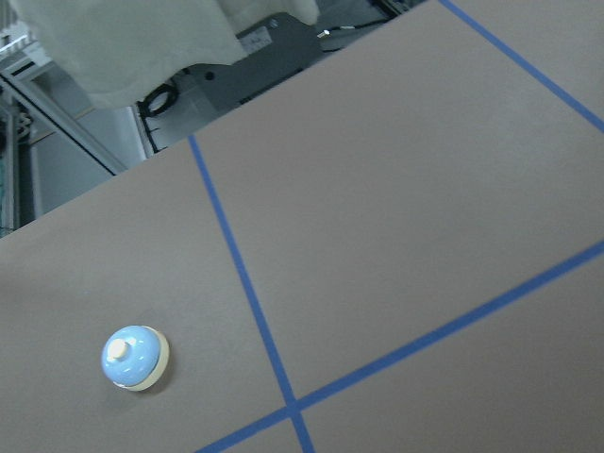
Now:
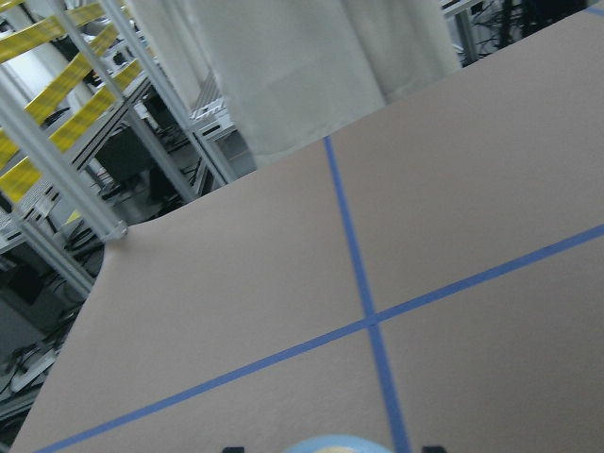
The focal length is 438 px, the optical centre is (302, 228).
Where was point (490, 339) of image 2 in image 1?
out of view
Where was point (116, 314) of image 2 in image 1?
[48, 341]
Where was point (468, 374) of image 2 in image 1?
out of view
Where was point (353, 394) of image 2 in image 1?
out of view
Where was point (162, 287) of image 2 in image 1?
[102, 312]
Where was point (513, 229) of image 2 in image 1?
[505, 331]
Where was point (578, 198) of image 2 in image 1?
[569, 305]
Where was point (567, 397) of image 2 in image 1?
out of view
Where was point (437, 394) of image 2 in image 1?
out of view
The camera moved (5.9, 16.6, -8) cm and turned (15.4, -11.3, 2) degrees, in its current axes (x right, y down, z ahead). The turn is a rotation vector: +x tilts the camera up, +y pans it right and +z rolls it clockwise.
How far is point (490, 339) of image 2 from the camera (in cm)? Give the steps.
Same point in image 1: out of view, so can't triangulate
Depth by eye: about 30.3 cm
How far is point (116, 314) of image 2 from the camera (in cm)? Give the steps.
Same point in image 1: (48, 341)
Lens distortion: small
Corrected for the turn = (48, 341) rotated by (-15.4, 11.3, -2) degrees = (138, 470)
Disparity in y = 470 - 314 = 156 px
Pixels from centre = 470 - 228 = 242 px
Depth = (focal length * move down - pixels from centre * move ahead) / disparity = (438 * 16.6 - 242 * (-8)) / 156 = (7270.8 - (-1936)) / 156 = 9206.8 / 156 = 59.0 cm
